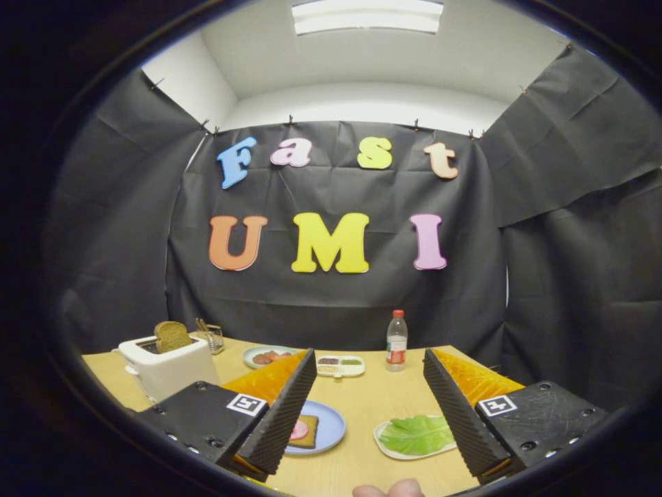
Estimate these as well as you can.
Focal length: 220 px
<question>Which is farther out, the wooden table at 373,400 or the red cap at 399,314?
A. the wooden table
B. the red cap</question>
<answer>B</answer>
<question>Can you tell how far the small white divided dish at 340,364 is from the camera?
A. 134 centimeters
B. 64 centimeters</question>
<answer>B</answer>
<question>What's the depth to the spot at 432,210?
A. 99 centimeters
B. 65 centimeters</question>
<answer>A</answer>
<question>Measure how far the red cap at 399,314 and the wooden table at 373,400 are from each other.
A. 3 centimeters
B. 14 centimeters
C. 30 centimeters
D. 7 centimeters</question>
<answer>C</answer>
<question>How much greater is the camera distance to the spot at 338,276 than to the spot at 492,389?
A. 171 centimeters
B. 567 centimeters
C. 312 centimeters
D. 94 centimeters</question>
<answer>D</answer>
